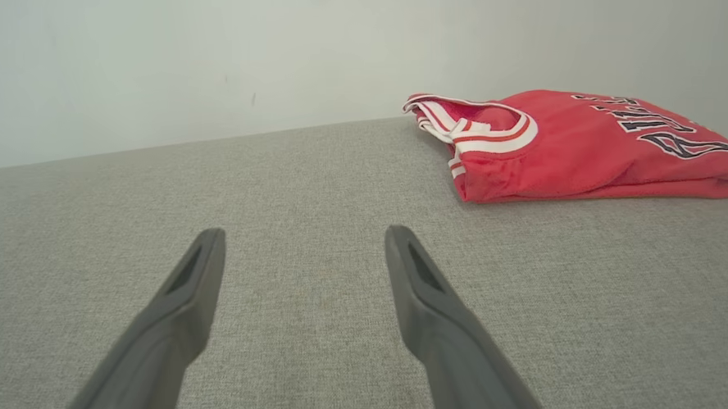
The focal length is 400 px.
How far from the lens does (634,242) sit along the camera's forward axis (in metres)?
0.26

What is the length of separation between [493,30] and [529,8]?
0.05 meters

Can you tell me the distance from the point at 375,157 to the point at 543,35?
381 millimetres

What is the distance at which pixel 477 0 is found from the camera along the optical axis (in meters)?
0.57

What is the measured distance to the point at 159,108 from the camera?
0.60 metres

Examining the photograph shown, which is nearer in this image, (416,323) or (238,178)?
(416,323)

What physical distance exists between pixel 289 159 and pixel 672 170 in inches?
11.50

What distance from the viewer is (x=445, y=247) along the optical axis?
255 mm

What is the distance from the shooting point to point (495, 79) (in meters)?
0.62

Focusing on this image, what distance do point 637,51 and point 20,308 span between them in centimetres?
76.7

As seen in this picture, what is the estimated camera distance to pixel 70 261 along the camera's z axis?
0.26 metres

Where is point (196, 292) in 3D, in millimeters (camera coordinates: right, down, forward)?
(-36, 19, 83)

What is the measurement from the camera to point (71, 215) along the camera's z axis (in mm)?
313

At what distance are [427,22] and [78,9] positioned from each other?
0.49 meters

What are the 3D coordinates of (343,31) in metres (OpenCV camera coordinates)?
(-0.030, -0.241, 0.575)

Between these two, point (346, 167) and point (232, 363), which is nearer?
point (232, 363)

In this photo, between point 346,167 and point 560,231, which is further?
point 346,167

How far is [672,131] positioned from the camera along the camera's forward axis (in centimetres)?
32.2

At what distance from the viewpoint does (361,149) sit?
0.38 m

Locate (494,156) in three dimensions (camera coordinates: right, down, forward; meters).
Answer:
(0.085, -0.032, 0.277)

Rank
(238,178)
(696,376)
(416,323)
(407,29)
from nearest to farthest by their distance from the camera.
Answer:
(416,323)
(696,376)
(238,178)
(407,29)

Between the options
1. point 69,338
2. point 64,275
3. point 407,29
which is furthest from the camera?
point 407,29

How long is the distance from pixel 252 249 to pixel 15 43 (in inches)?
22.86
